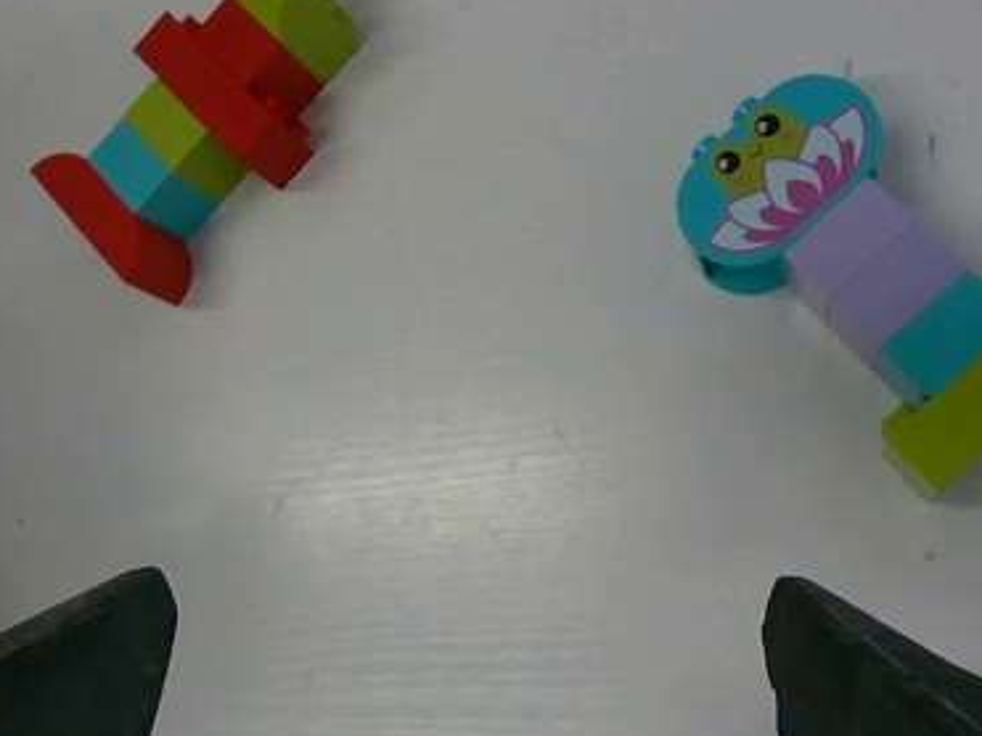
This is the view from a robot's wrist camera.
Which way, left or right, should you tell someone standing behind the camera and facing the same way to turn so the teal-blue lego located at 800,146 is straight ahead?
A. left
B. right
B
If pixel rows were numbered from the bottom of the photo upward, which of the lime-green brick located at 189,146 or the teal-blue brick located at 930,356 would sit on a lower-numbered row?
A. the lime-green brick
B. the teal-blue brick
B
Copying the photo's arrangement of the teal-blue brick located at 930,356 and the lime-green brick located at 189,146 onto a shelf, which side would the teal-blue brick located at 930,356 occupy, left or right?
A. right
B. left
A
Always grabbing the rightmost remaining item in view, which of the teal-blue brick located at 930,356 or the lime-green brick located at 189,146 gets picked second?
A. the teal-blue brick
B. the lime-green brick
B
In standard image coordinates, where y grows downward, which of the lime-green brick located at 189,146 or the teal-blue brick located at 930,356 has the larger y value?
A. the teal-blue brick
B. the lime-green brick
A
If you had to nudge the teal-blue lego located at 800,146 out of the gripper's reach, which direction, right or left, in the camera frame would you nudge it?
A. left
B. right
B
